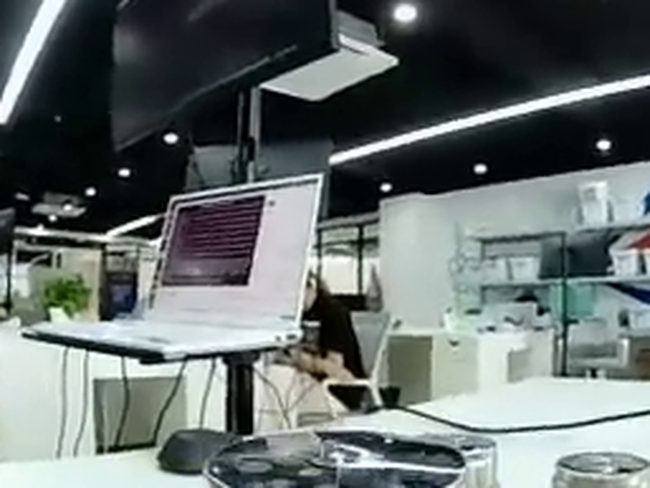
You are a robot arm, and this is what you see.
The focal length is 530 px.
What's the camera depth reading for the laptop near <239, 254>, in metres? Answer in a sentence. That's 0.8 m.
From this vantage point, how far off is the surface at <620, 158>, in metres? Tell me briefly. 5.1 m, roughly.
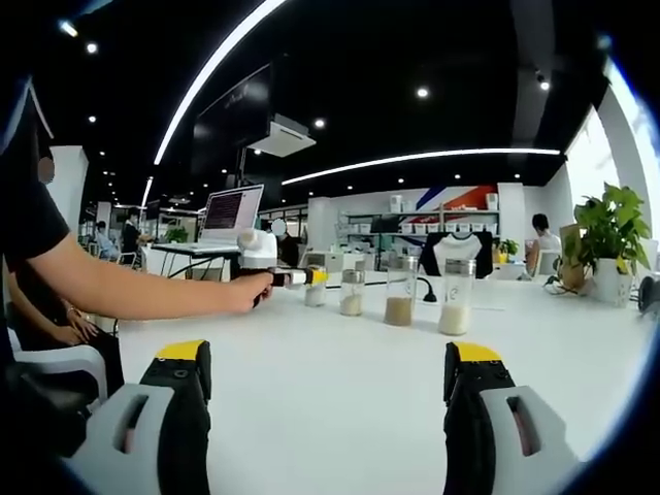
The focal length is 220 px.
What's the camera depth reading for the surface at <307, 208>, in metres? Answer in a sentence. That's 5.9 m.
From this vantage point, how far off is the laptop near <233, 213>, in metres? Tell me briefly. 0.8 m, roughly.
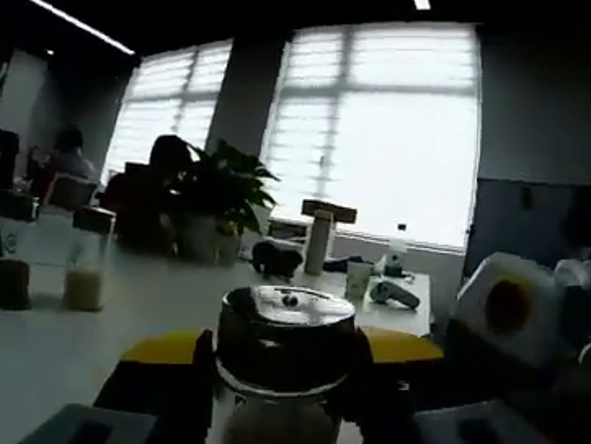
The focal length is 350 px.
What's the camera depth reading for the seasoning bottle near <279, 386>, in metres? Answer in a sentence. That's 0.1 m.
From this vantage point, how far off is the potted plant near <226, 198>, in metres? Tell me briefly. 1.0 m, roughly.
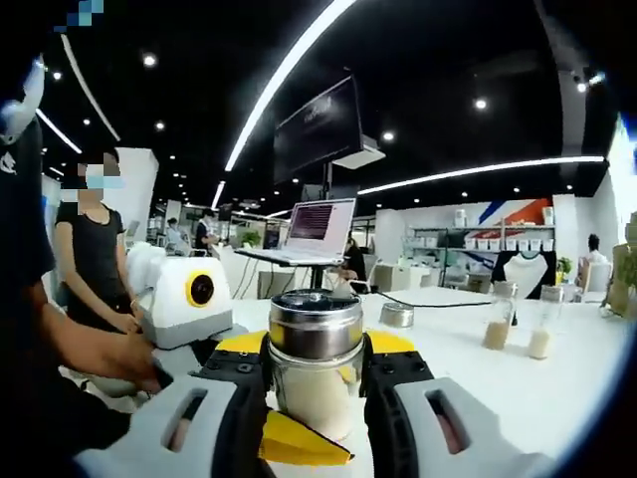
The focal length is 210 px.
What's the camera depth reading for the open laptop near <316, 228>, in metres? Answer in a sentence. That's 0.9 m.
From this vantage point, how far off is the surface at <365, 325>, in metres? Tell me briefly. 0.4 m, roughly.
